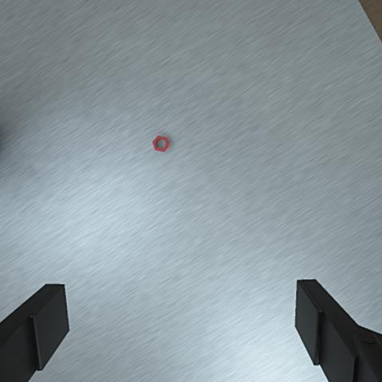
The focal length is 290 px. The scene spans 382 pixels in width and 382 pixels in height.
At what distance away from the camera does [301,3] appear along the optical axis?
0.366 metres

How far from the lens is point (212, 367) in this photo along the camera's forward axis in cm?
42.3

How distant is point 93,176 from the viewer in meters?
0.400

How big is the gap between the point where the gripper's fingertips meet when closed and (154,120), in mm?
299

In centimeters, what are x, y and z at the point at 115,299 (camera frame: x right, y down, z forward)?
(-10.6, 15.2, 41.7)

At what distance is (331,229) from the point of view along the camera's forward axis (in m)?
0.395

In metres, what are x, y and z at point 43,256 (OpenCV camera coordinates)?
(-0.203, 0.090, 0.414)

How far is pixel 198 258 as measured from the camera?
406 millimetres

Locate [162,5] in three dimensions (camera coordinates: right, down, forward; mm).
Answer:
(-36, -234, 374)

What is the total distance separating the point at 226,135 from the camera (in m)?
0.387

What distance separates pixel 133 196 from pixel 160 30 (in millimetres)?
218

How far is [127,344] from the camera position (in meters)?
0.424

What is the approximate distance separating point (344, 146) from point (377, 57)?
0.395 feet

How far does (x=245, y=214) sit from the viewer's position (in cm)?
39.7

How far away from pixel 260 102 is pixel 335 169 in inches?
5.31

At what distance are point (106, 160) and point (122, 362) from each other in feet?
0.949

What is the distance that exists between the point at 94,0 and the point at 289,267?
1.424ft

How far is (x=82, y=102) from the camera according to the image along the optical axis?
39.0cm

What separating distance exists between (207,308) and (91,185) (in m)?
0.234
